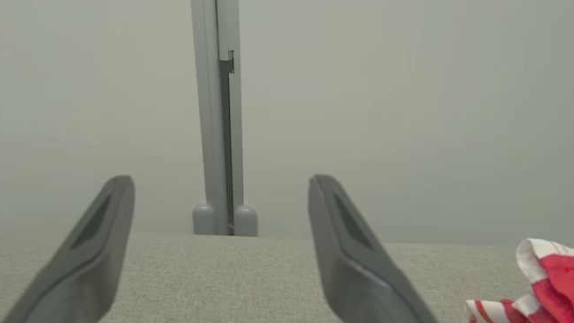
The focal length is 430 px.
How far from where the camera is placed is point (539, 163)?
70.1cm

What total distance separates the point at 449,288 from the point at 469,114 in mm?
384

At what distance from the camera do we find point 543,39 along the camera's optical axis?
2.079 ft

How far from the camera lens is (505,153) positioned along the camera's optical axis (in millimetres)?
696

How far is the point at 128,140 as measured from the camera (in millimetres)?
705

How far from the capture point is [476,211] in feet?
2.410

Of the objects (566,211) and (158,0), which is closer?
(158,0)

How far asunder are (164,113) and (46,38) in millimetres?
226

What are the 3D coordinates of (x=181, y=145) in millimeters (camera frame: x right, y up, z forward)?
(-177, 27, 708)

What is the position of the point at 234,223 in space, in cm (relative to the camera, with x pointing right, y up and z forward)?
(-9.3, -10.8, 75.6)

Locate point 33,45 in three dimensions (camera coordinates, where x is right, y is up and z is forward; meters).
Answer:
(-0.409, 0.189, 0.643)

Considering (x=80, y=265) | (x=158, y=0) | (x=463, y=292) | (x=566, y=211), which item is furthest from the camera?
(x=566, y=211)

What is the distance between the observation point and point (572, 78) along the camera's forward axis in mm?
653

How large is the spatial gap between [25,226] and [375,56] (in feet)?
2.285

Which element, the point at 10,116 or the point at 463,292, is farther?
the point at 10,116

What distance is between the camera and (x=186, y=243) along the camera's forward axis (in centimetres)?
40.8

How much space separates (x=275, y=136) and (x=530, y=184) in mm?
386

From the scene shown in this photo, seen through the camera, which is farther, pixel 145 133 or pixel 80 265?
pixel 145 133

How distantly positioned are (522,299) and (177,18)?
55.4 cm

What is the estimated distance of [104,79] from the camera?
66.5 cm

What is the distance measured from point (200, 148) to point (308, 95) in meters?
0.196

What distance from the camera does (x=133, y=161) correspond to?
71.9cm

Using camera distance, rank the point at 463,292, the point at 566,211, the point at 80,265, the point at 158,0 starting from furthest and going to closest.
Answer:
the point at 566,211 > the point at 158,0 > the point at 463,292 > the point at 80,265
